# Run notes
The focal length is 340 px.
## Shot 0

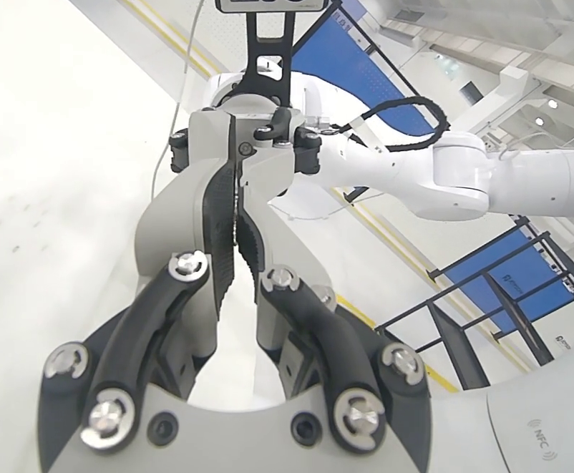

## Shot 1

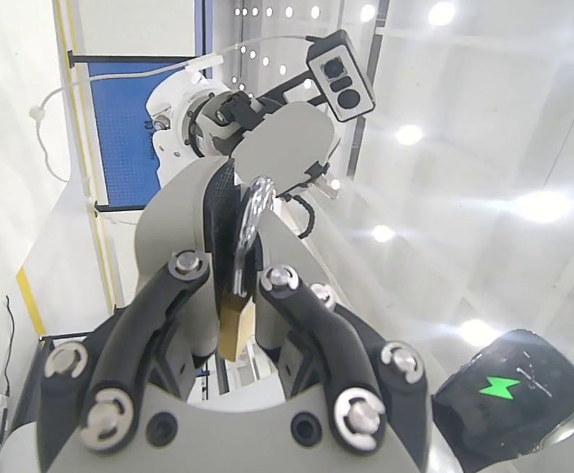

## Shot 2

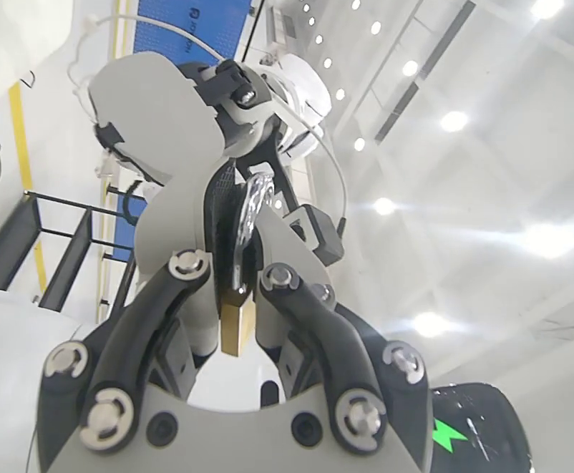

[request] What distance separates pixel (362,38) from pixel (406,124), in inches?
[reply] Around 118.9 inches
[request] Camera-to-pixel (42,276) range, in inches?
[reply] Around 110.1 inches
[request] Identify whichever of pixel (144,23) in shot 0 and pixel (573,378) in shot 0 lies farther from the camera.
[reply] Pixel (144,23) in shot 0
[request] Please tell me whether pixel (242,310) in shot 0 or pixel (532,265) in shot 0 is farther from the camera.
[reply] Pixel (532,265) in shot 0
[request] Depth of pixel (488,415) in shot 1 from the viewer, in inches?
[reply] Around 24.5 inches
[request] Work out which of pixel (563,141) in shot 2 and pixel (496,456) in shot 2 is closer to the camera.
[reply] Pixel (496,456) in shot 2
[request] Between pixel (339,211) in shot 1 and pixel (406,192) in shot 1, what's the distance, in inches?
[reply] Around 77.7 inches
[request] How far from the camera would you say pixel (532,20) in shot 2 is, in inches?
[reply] Around 247.0 inches
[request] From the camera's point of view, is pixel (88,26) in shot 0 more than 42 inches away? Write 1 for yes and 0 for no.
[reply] 0
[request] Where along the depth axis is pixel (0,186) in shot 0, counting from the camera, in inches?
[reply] Around 10.1 inches
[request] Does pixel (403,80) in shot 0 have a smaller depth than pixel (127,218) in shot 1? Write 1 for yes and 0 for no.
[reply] 1
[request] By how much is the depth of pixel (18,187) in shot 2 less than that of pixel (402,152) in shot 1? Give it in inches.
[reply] 254.9 inches
